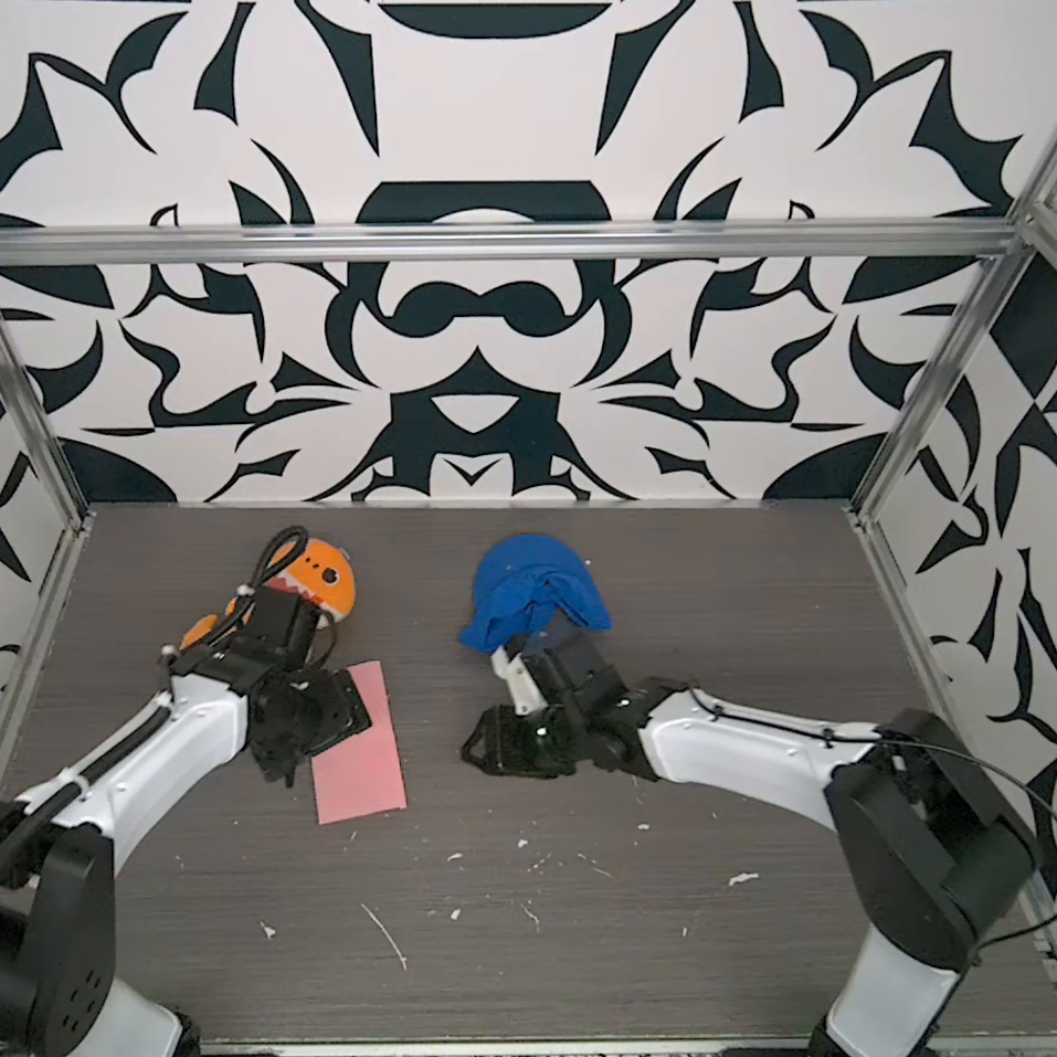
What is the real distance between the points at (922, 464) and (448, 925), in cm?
90.6
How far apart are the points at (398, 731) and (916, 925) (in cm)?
60.4
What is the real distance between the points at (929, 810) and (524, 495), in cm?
81.5
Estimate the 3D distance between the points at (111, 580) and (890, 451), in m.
1.12
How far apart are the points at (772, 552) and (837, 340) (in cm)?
30.9
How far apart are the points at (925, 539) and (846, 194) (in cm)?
47.0
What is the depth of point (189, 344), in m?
1.08
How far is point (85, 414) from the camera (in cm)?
115.7
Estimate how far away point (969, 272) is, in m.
1.01
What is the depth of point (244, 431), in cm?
119.3
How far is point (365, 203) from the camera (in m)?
0.94
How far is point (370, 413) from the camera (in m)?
1.17
